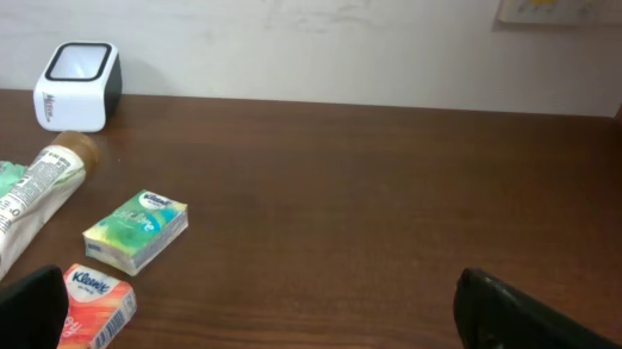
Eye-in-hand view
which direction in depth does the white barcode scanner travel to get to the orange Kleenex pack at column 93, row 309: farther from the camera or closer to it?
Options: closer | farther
closer

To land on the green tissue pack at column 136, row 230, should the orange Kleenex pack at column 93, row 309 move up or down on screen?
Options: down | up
up

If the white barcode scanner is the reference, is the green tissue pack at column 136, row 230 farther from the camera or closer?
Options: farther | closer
closer

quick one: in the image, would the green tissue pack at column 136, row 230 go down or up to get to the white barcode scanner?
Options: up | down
up

